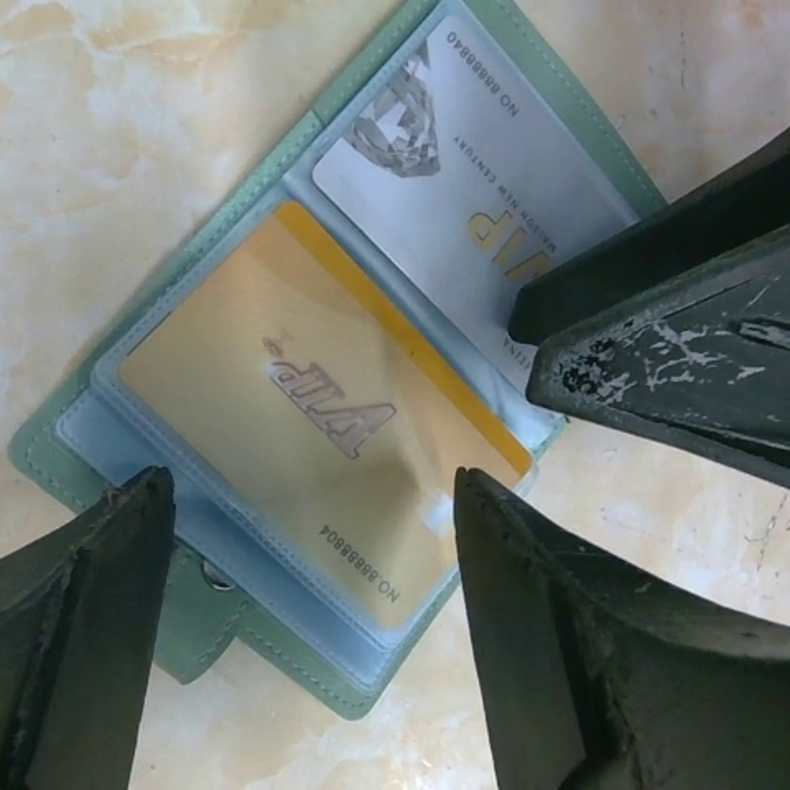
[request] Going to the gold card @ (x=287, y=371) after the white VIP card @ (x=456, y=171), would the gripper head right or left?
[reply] left
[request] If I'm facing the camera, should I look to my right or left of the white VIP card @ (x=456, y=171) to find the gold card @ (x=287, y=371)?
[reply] right
